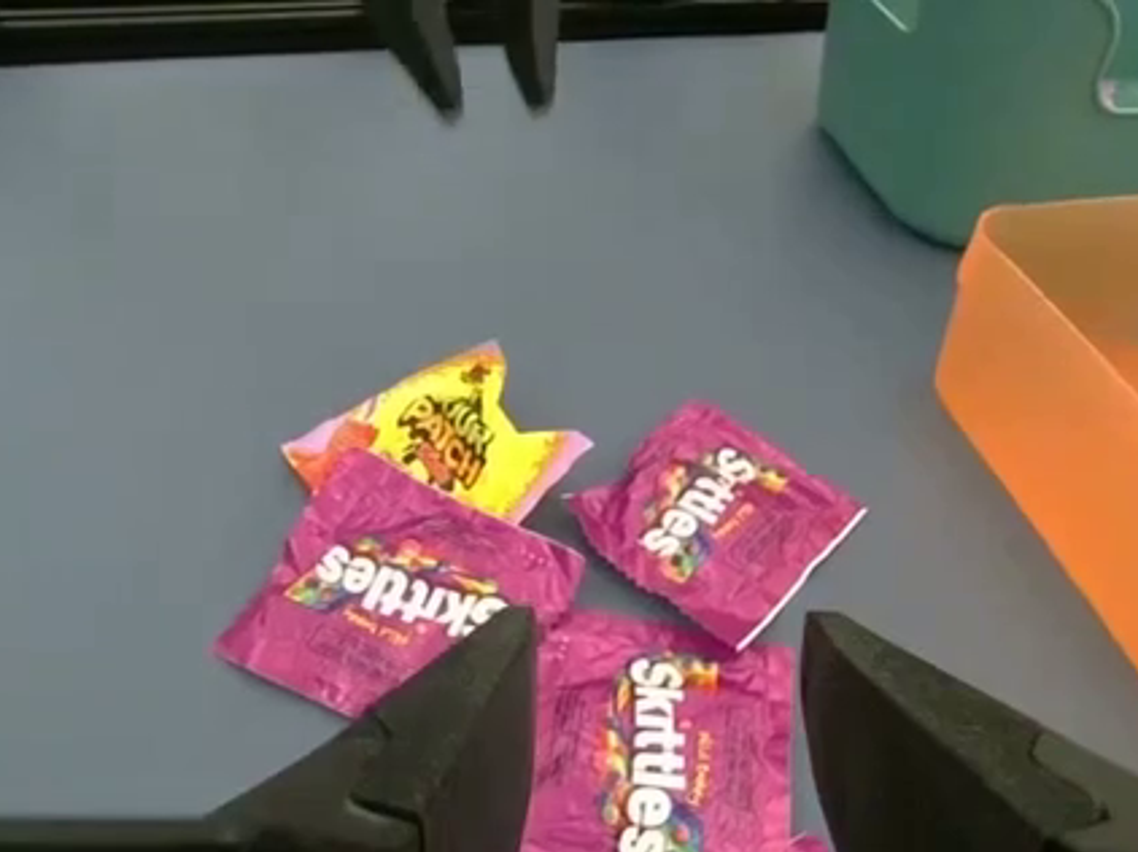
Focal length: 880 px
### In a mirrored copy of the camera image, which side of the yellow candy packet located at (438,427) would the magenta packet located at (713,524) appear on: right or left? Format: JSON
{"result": "left"}

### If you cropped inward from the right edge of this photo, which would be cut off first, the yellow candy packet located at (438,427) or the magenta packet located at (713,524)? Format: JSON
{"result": "the magenta packet"}

